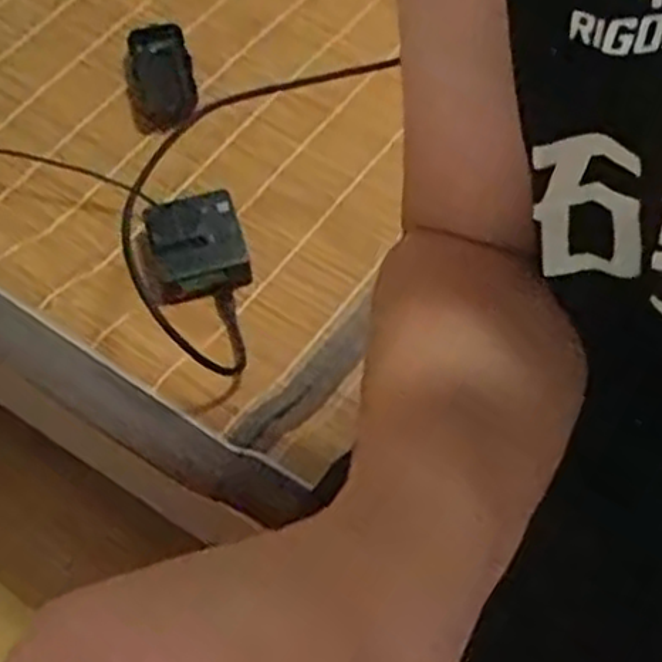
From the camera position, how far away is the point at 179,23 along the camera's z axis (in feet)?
2.90

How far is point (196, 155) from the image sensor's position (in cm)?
81.1

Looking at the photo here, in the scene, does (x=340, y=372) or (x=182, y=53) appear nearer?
(x=340, y=372)

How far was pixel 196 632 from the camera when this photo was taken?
0.566 feet

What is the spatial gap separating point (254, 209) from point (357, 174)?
94mm

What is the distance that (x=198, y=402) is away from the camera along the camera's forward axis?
0.69 metres

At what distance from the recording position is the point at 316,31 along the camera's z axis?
87.4 centimetres

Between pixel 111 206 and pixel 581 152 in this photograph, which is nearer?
pixel 581 152

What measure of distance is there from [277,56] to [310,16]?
6.0 centimetres

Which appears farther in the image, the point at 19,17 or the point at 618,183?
the point at 19,17

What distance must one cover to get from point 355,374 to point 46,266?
25.9cm

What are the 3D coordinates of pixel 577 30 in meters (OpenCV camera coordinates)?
(0.071, -0.086, 0.270)

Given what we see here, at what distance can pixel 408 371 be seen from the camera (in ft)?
1.01

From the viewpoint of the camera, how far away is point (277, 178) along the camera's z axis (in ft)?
2.60

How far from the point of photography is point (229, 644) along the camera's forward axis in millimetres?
171

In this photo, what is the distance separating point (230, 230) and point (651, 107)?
1.489 ft

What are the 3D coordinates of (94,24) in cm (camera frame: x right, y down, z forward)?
(-22.7, -29.4, 90.1)

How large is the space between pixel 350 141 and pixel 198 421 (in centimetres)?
29.1

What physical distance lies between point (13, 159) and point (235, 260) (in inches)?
8.89

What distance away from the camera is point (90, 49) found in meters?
0.88

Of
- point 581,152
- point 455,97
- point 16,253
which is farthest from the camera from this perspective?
point 16,253

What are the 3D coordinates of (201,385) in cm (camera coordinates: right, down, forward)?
(-9.5, 4.0, 69.5)

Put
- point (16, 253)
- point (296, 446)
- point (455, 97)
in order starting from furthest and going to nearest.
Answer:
point (16, 253) → point (296, 446) → point (455, 97)
